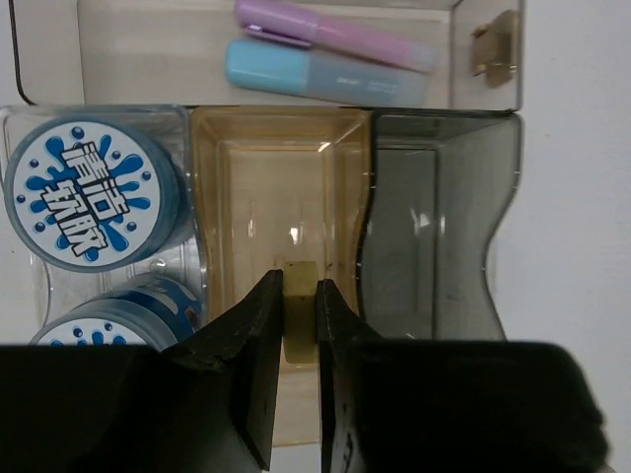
How far does the spot at (355, 110) lie from the point of view of this shot? Answer: about 17.7 cm
From the camera, how far is the spot at (581, 346)? Answer: about 28.1 cm
What's the distance from my viewpoint to the spot at (473, 64)? Answer: about 22.3 cm
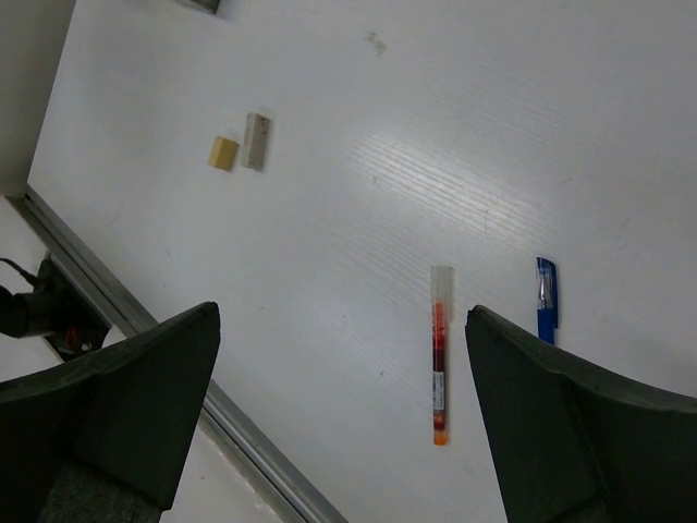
How far does the spot at (361, 491) lie from the point of view of this shot? Answer: about 37.6 cm
From the camera, how far is the spot at (549, 84)? Answer: about 30.3 cm
What's the distance from my viewpoint to the spot at (167, 43)? Answer: about 52.5 cm
